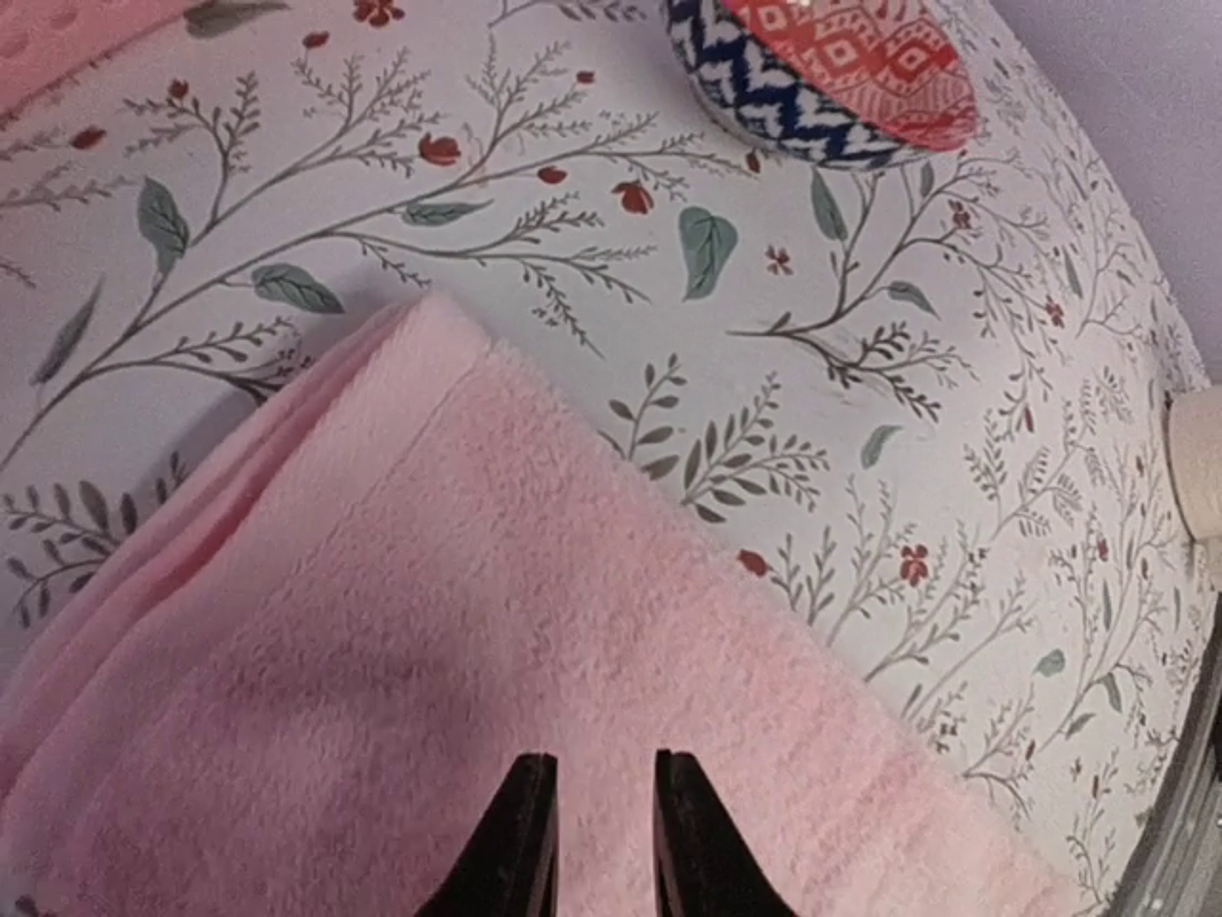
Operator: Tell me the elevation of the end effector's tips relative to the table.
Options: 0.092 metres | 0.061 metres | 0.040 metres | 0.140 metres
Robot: 0.040 metres
